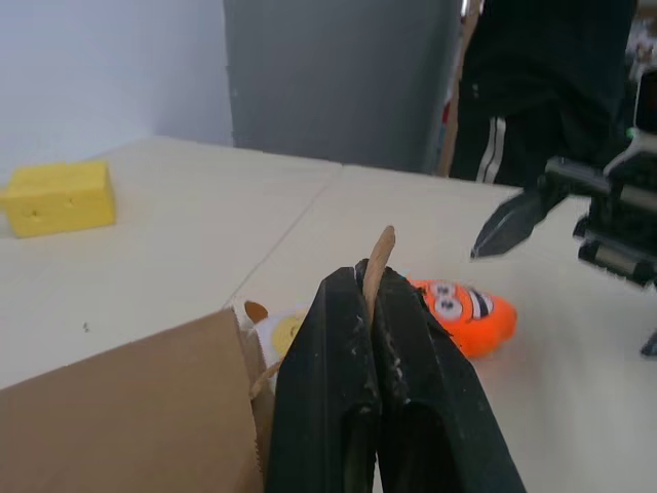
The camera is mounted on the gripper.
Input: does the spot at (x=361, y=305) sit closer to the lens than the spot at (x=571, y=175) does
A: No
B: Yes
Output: B
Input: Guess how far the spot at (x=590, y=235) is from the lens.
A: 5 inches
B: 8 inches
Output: B
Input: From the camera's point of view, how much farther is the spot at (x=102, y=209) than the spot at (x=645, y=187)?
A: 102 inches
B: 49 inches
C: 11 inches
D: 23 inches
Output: C
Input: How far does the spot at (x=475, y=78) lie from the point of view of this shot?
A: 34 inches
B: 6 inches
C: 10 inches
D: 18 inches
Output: A
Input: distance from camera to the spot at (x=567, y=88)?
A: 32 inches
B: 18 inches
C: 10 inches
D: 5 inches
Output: A
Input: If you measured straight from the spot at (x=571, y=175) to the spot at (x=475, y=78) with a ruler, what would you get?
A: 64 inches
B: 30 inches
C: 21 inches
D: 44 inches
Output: B
